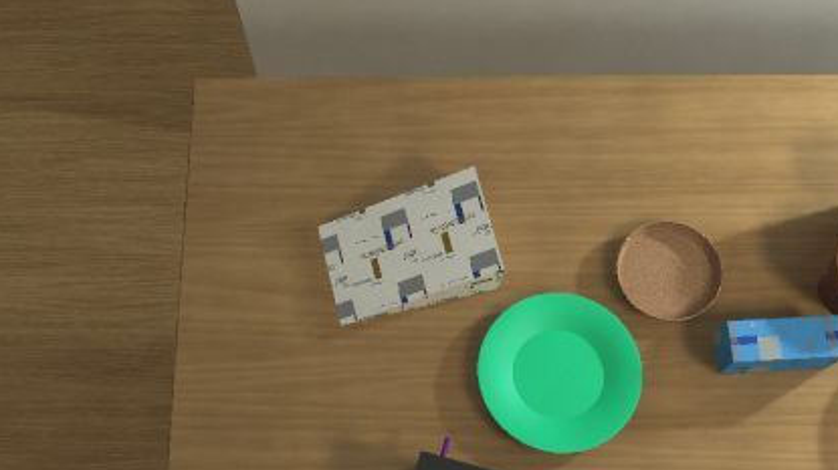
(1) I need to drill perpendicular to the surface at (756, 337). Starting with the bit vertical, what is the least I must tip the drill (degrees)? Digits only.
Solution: 0
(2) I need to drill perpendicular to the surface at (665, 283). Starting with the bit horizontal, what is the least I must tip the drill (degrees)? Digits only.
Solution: 90
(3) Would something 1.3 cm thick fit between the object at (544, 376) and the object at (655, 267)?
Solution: yep
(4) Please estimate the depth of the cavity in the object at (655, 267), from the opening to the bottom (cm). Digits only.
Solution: 1.6
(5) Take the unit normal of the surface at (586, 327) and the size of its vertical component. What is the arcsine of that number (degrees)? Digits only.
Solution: 68
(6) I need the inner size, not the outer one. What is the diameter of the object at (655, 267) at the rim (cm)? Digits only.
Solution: 10.6
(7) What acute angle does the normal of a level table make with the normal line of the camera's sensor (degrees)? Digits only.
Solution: 20
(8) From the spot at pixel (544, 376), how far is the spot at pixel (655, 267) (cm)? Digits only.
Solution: 16.9
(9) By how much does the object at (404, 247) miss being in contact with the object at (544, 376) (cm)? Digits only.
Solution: 2.7
